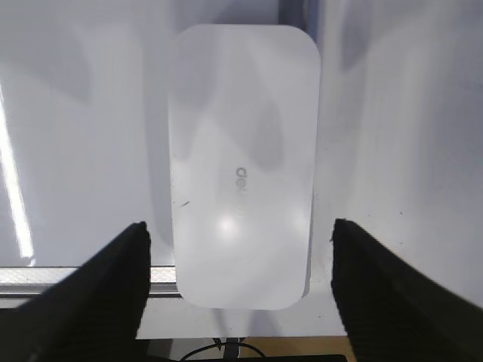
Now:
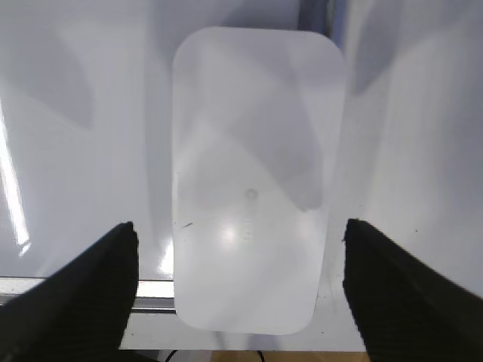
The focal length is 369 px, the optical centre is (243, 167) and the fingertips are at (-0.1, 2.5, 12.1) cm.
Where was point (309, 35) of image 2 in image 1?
[286, 28]
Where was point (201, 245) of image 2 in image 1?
[198, 224]
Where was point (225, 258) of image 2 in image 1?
[220, 239]
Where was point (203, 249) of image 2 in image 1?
[200, 227]
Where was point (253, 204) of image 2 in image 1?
[242, 185]
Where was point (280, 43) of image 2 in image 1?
[261, 37]
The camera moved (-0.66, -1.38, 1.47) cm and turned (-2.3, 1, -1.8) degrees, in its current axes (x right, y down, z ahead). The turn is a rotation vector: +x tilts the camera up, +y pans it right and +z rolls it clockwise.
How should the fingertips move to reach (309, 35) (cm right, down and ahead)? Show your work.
Same point in image 1: (286, 28)
Lens distortion: small
With the camera's turn undone = (286, 28) rotated by (2.3, -1, 1.8) degrees = (285, 12)
Parallax in x = 285 - 309 = -24 px
Pixels from centre = 285 - 243 = 42 px
Depth = (focal length · move right - pixels from centre · move ahead) / parallax = (369 · (-0.66) - 42 · 1.47) / (-24) = (-243.54 - 61.74) / (-24) = -305.28 / (-24) = 12.7 cm
Right of the camera = (x - centre x) · depth / focal length = (309 - 243) · 12.7 / 369 = 2.3 cm
Down from the camera = (y - centre y) · depth / focal length = (35 - 167) · 12.7 / 369 = -4.5 cm
From the fingertips = (right, down, depth) - fingertips = (2.3, -4.5, 12.7) - (-0.1, 2.5, 12.1) = (2.4, -7.0, 0.6) cm
Is that point where the fingertips would close? no
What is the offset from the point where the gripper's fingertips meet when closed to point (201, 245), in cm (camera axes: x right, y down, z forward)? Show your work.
Same point in image 1: (198, 224)
Lens distortion: small
With the camera's turn undone = (198, 224) rotated by (2.3, -1, 1.8) degrees = (190, 208)
Parallax in y = 208 - 245 = -37 px
Pixels from centre = 208 - 167 = 41 px
Depth = (focal length · move down - pixels from centre · move ahead) / parallax = (369 · (-1.38) - 41 · 1.47) / (-37) = (-509.22 - 60.27) / (-37) = -569.49 / (-37) = 15.4 cm
Right of the camera = (x - centre x) · depth / focal length = (201 - 243) · 15.4 / 369 = -1.8 cm
Down from the camera = (y - centre y) · depth / focal length = (245 - 167) · 15.4 / 369 = 3.3 cm
From the fingertips = (right, down, depth) - fingertips = (-1.8, 3.3, 15.4) - (-0.1, 2.5, 12.1) = (-1.7, 0.8, 3.3) cm
Is that point where the fingertips would close? no
